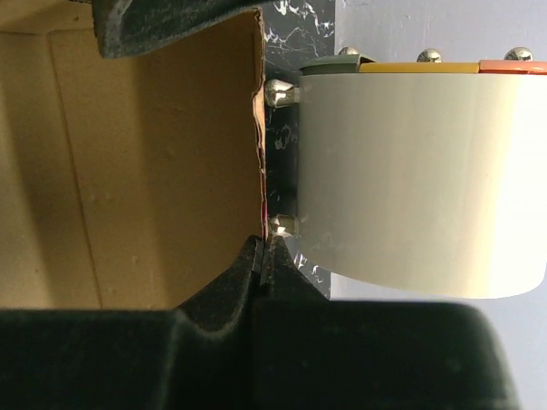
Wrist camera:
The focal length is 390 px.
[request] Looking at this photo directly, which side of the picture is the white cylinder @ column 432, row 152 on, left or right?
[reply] Right
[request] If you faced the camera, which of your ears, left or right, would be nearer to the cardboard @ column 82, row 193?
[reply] Right
